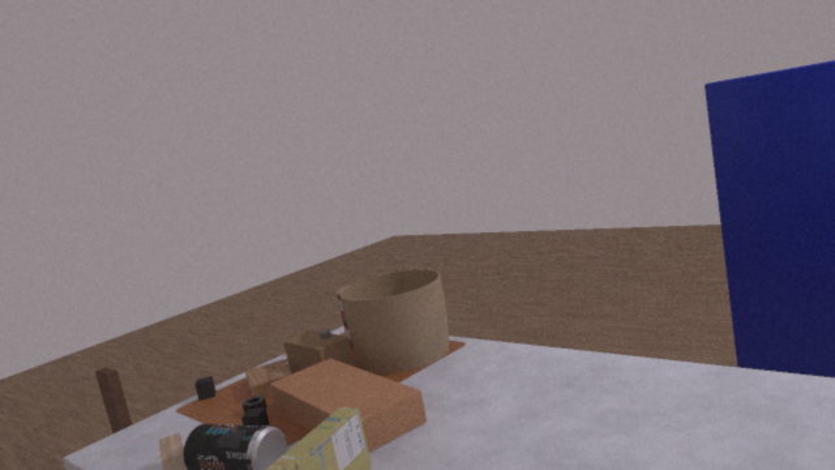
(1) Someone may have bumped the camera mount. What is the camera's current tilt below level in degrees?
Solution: 9
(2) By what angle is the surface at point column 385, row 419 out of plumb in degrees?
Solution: 0
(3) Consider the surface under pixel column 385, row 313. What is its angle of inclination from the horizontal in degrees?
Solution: 89
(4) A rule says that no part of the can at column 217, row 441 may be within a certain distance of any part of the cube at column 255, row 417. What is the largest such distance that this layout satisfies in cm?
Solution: 6.5
